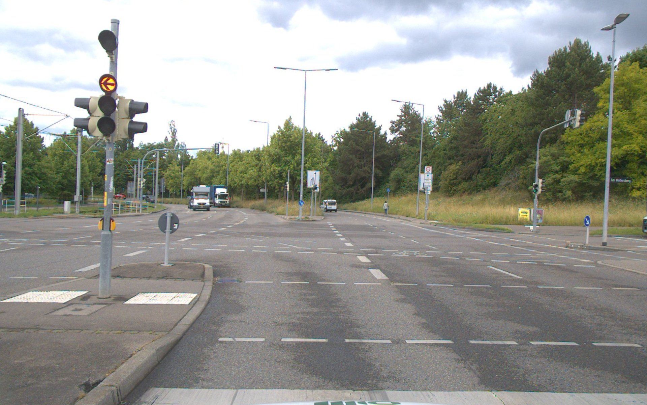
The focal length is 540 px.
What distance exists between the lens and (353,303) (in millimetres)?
8104

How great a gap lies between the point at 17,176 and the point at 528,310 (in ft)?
233

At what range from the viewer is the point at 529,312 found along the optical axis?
25.6 feet

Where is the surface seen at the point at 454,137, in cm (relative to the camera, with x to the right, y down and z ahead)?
(1752, -817, 7581)

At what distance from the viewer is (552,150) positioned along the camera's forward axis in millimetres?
49116

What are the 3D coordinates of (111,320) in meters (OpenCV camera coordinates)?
(-2.64, 1.40, 6.62)

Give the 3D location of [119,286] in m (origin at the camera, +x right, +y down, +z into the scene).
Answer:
(-3.49, 1.38, 9.06)

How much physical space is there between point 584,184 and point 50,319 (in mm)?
50528

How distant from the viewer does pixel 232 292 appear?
8896 millimetres

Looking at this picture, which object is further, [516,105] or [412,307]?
[516,105]

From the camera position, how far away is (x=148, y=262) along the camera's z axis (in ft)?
37.8

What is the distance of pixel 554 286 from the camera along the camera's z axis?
33.3ft

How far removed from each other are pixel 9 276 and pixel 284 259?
6.13 m

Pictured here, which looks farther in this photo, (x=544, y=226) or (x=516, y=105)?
(x=516, y=105)

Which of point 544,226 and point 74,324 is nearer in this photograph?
point 74,324

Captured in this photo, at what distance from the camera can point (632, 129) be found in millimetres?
45413

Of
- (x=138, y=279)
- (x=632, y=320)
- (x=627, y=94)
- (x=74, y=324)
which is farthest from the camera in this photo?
(x=627, y=94)

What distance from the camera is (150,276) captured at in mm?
10182

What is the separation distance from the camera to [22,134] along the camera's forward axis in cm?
6818

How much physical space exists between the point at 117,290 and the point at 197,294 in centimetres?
125

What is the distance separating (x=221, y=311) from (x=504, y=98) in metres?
61.9

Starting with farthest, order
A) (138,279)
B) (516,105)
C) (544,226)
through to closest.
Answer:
(516,105)
(544,226)
(138,279)

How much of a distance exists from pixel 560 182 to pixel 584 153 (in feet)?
11.9
